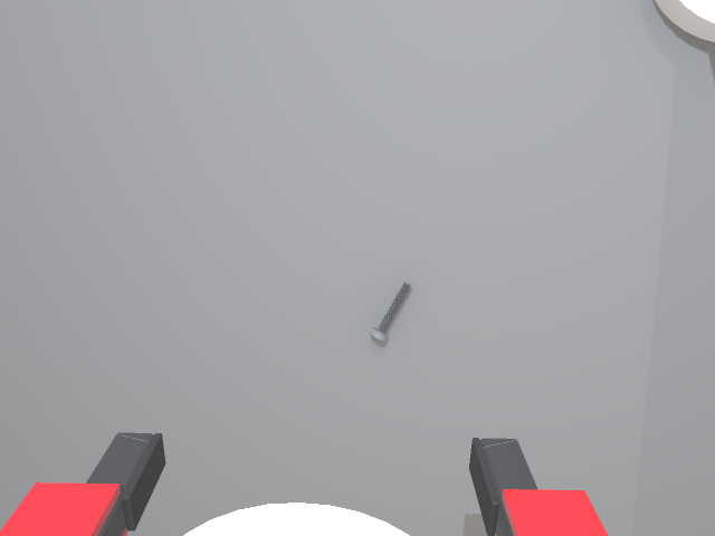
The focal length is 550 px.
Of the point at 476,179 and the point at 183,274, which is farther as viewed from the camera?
the point at 183,274

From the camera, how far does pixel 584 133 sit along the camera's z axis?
0.912ft

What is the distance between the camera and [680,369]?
274 mm

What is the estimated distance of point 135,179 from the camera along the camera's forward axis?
32.5 centimetres

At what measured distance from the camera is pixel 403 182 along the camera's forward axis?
296 mm

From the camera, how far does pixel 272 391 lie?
31.4cm

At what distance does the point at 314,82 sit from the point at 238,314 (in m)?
0.137

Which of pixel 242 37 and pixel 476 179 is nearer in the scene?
pixel 476 179

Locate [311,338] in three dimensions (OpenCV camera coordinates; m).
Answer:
(-0.026, 0.040, 0.309)

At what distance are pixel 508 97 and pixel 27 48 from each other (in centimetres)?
28.7

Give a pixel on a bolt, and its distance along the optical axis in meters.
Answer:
(390, 314), 0.293 meters

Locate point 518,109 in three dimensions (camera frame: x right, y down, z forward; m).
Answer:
(0.083, -0.081, 0.284)

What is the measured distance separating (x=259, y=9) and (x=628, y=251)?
9.27 inches

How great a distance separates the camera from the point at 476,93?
0.287m

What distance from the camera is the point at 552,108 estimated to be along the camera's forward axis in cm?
28.0

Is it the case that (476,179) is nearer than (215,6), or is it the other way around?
(476,179)

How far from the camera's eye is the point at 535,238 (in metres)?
0.284

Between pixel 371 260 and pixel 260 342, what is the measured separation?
79 mm
